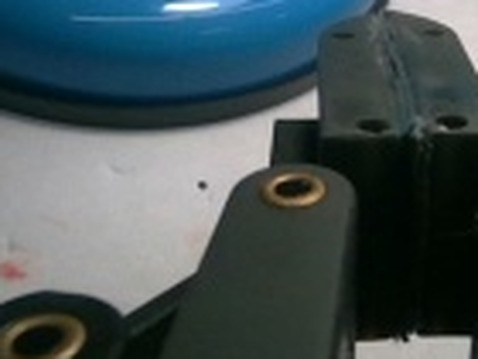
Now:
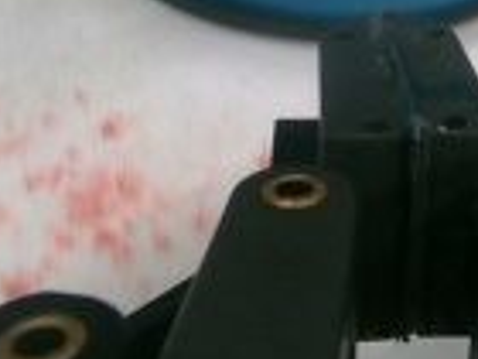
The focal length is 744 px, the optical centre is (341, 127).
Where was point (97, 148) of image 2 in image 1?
out of view
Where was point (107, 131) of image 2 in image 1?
out of view
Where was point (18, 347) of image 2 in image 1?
on the gripper
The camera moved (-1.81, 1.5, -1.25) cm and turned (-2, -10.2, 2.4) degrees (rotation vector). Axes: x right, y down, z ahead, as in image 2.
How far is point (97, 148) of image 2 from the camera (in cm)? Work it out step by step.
In image 1: out of view, so can't triangulate
Depth by eye ~ 15.0 cm
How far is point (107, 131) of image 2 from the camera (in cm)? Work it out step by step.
In image 1: out of view, so can't triangulate
Depth by eye ~ 15.2 cm
